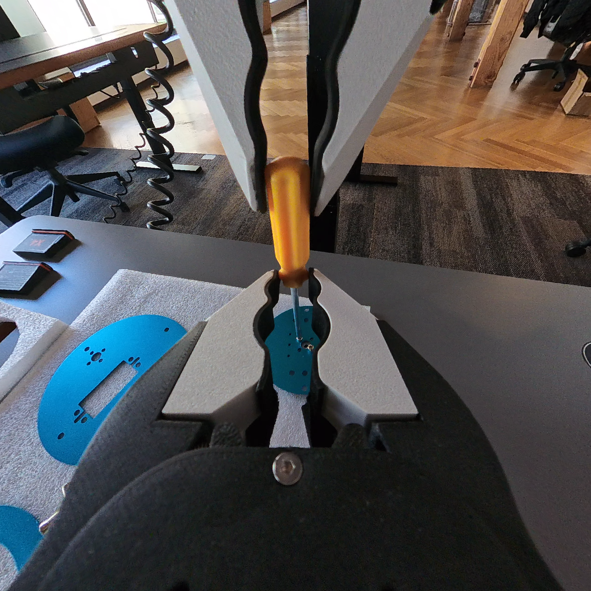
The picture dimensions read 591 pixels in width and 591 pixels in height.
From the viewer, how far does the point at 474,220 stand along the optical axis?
1355 millimetres

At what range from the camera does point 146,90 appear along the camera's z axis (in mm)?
3341

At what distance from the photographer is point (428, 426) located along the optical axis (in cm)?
6.1

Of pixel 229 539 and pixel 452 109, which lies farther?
pixel 452 109

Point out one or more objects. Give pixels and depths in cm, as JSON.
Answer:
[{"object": "small blue disc", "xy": [292, 364], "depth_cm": 19.6}, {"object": "tiny shiny screw", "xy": [308, 345], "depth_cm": 20.3}, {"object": "big blue metal plate", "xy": [105, 380], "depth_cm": 20.3}, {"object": "screwdriver", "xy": [289, 223], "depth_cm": 10.4}]

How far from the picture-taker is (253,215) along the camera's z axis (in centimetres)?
150.8

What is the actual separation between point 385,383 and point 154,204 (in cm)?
51.3

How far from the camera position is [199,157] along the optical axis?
6.735 feet

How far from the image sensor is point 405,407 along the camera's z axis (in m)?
0.07

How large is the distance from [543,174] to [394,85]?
2.25 m

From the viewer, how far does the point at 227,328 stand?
3.62 inches

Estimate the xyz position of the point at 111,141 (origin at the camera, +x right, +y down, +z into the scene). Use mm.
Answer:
(-1748, -1462, 2352)

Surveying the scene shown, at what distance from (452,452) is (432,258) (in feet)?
4.37

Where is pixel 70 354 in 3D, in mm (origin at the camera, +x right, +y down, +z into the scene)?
(-200, 52, 220)

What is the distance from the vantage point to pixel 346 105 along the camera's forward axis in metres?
0.07

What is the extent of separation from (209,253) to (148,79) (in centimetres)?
475.5

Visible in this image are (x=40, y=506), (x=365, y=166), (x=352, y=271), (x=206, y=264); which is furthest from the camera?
(x=365, y=166)

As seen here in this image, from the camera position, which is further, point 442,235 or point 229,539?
point 442,235
